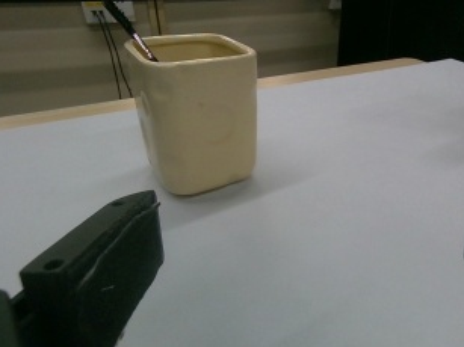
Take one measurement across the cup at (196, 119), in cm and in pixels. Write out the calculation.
True size: about 13.2 cm
Opposite edges: (189, 35), (202, 190)
Apparent size = sqrt((202 - 189)^2 + (190 - 35)^2) = 156 px
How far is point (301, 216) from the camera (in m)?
0.257
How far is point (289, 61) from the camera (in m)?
1.780
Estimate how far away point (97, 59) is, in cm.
126.7
